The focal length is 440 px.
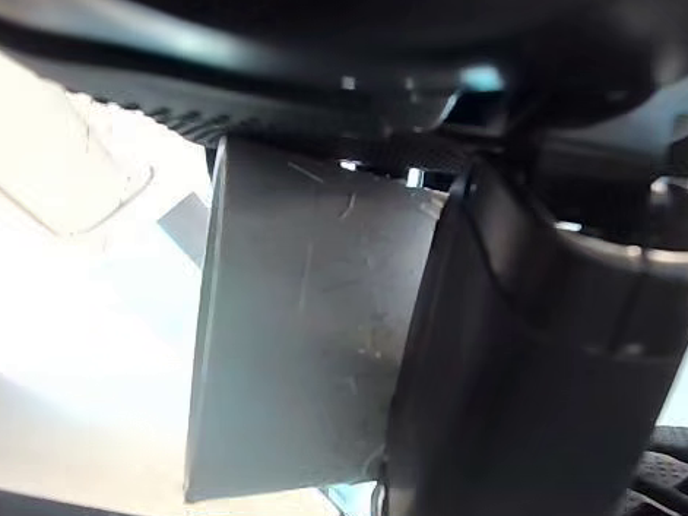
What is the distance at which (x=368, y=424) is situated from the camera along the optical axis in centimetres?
8.5

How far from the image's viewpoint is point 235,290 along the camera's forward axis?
0.253 feet

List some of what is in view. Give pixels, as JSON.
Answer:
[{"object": "cup", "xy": [304, 344]}]

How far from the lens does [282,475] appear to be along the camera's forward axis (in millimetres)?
85

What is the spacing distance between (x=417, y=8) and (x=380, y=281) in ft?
0.16

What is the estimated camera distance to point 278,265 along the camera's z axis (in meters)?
0.08

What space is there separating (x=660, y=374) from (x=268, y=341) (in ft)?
0.19

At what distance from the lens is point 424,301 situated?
68 mm

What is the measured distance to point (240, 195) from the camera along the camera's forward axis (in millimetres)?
78

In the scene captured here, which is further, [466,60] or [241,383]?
[241,383]

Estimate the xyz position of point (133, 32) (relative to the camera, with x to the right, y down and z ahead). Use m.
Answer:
(-0.021, -0.023, 0.049)

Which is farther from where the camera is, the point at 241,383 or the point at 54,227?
the point at 54,227

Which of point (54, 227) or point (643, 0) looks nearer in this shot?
point (643, 0)

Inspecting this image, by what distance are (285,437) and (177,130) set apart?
0.06 metres

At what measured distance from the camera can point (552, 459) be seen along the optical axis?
5.3 cm

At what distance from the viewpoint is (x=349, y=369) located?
0.08 m

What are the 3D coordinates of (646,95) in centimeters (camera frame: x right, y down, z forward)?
(3.4, -1.8, 4.8)

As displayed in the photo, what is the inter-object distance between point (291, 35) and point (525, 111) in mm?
28
